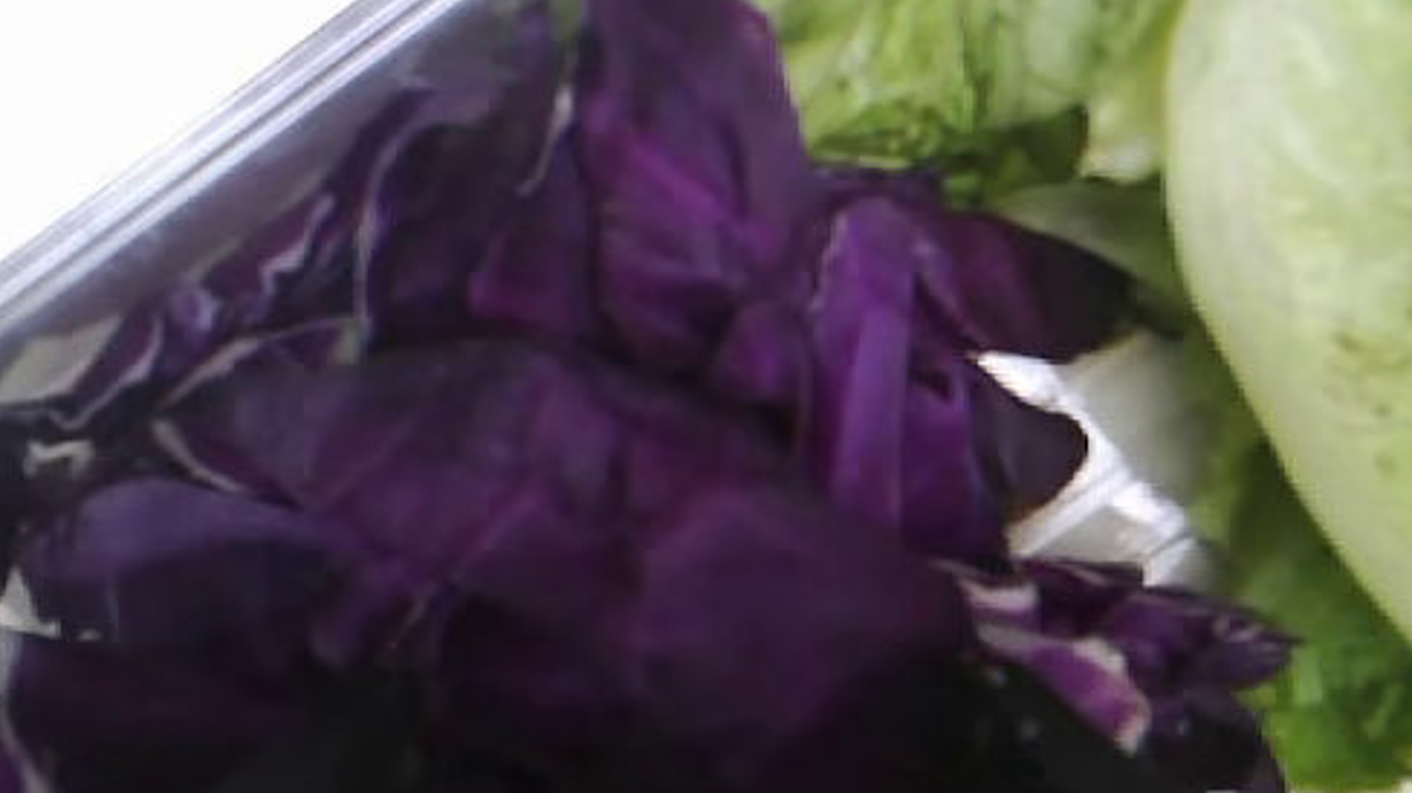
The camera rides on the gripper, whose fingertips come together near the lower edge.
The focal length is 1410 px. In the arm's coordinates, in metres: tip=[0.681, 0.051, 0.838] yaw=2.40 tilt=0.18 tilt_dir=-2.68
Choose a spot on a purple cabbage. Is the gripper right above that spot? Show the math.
Purple cabbage: pixel (588, 536)
Spot straight below the gripper: (685, 741)
Gap right in the image ≈ -0.008 m
Gap up in the image ≈ 0.018 m
Image right, in the arm's axes = (cos(yaw), sin(yaw)) = (cos(2.40), sin(2.40)) = (-0.737, 0.675)
Image up, in the arm's axes = (-sin(yaw), cos(yaw)) = (-0.675, -0.737)
Move = gap right * image right + gap up * image up = -0.008 * (-0.737, 0.675) + 0.018 * (-0.675, -0.737) = (-0.006, -0.019) m
Goal = tip + move = (0.681, 0.051) + (-0.006, -0.019) = (0.675, 0.032) m
Distance to move = sqrt((-0.006)^2 + (-0.019)^2) = 0.01992 m
Lined up (within 0.02 m)? 0.01992 < 0.02, so yes
